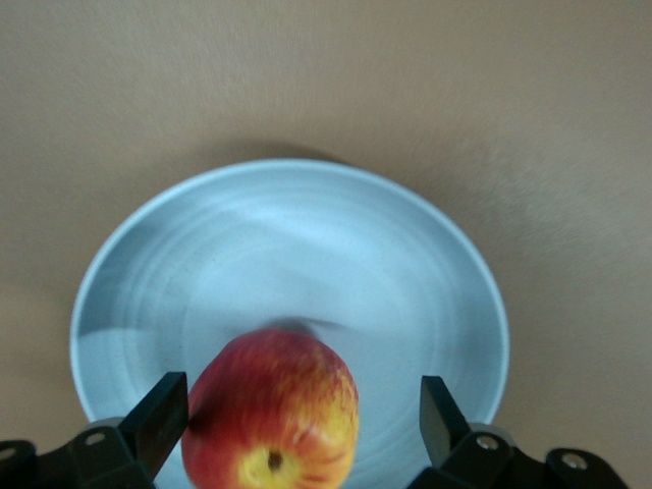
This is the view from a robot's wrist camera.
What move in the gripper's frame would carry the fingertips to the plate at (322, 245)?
You'd move 0.7 cm to the right, 6.2 cm up and 2.2 cm forward.
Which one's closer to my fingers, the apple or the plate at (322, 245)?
The apple is closer.
